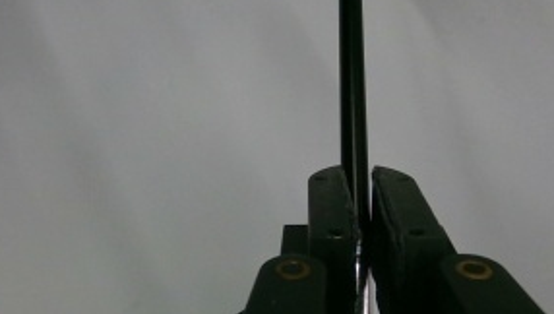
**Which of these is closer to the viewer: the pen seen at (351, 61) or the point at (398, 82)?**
The pen seen at (351, 61).

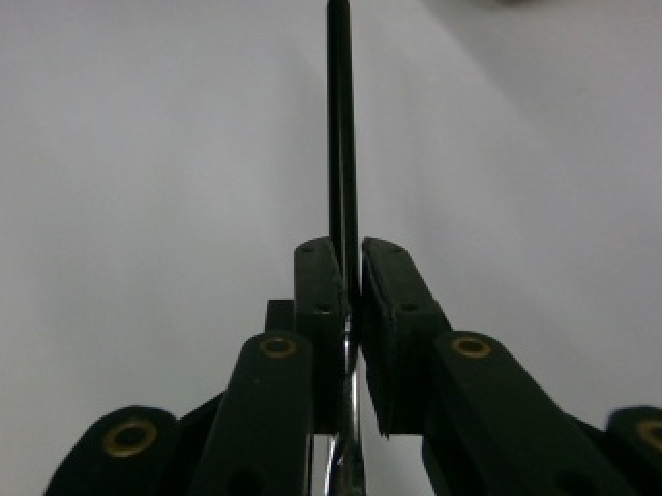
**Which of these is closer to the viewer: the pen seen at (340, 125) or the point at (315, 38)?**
The pen seen at (340, 125).

